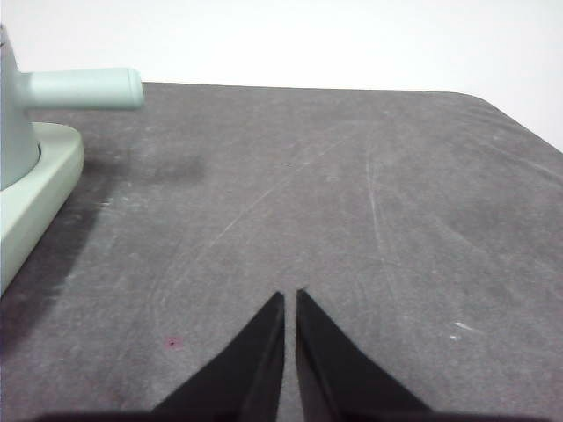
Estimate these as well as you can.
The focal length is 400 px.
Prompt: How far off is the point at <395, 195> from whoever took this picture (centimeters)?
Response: 40.7 cm

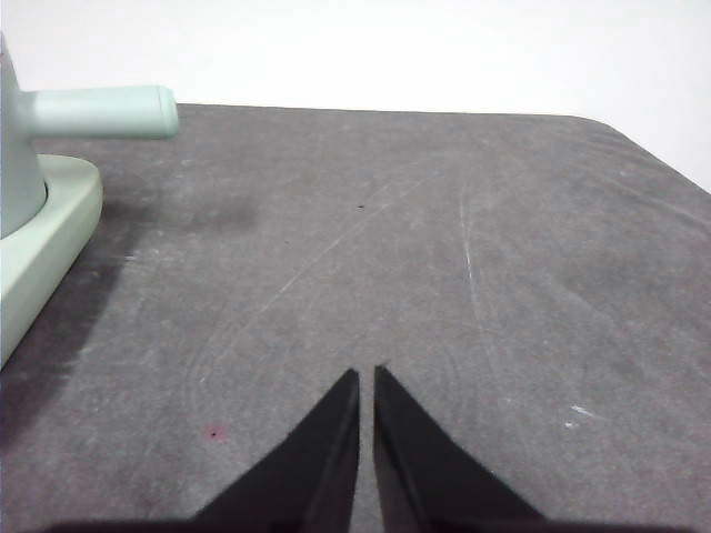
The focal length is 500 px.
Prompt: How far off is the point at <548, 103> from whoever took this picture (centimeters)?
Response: 70.6 cm

